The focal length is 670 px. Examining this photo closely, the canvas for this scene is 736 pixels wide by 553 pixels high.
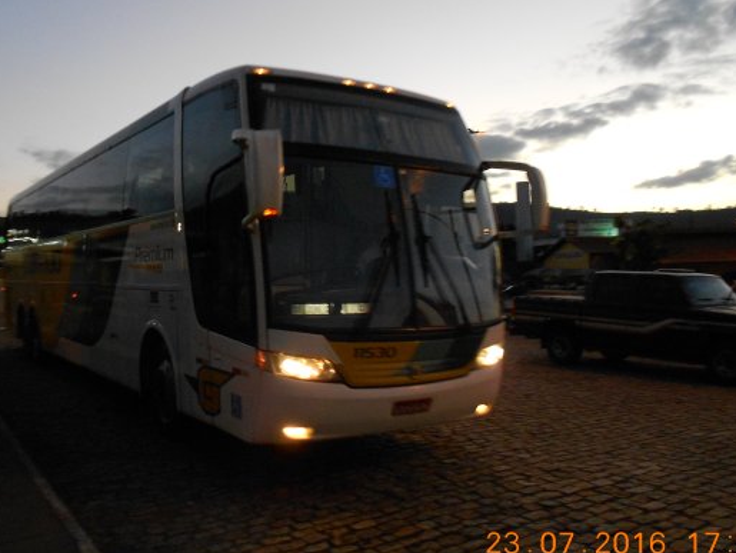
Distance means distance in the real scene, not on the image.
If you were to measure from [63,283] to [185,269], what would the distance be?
18.2 feet

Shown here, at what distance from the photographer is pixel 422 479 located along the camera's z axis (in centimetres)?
606

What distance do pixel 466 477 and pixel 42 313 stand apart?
960cm

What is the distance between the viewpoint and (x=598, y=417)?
339 inches

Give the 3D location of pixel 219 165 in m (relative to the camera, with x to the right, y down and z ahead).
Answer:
(-1.32, -0.99, 5.88)

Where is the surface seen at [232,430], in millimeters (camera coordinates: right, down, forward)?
(-1151, 1305, 5660)

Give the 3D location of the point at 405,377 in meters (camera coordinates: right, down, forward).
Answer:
(0.31, 0.84, 5.54)

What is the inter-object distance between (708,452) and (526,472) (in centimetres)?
211

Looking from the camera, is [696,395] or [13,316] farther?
[13,316]

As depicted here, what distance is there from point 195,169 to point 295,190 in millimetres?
1408

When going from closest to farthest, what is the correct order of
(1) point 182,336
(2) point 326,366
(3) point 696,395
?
(2) point 326,366, (1) point 182,336, (3) point 696,395

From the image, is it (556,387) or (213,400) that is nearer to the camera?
(213,400)

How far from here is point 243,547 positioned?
4.59 metres

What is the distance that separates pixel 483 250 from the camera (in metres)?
6.27

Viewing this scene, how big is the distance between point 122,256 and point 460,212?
451 cm

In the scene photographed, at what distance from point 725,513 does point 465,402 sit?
215cm

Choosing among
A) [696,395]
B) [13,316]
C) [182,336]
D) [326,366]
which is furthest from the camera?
[13,316]

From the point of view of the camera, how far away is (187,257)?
6.41 metres

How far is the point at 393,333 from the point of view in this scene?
215 inches

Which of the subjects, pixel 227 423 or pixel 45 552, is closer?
pixel 45 552

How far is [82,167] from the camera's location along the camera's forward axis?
418 inches

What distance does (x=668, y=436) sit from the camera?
25.0 ft

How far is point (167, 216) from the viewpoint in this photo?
693 cm
